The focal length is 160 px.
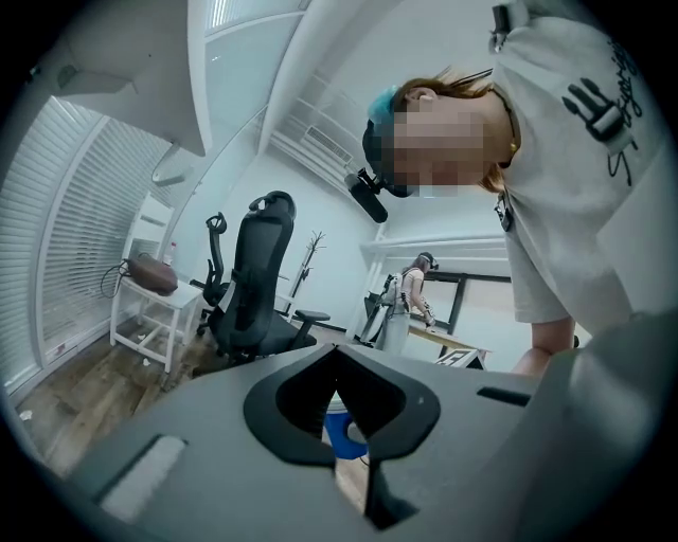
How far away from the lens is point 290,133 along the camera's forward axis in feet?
7.97

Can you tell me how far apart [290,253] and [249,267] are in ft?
6.83

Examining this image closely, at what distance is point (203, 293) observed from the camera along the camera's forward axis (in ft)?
3.69

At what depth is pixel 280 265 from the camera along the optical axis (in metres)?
0.65

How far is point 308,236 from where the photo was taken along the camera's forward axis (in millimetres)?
2990

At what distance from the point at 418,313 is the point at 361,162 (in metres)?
3.20

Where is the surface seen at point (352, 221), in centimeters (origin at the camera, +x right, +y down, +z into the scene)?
(37.1, -98.2, 356.4)

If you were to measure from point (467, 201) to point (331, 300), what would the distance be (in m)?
3.22

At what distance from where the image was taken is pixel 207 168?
1.06 m

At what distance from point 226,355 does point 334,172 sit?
3.09m

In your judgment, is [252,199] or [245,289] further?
[252,199]

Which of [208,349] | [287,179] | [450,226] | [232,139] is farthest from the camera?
[287,179]

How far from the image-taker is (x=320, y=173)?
9.199ft

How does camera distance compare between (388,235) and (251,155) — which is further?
(388,235)

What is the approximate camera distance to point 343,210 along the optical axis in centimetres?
343.8

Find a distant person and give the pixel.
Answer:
[409,297]

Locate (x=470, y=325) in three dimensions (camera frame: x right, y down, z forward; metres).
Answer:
(2.024, 0.922, 1.876)

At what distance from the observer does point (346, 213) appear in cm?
348.6
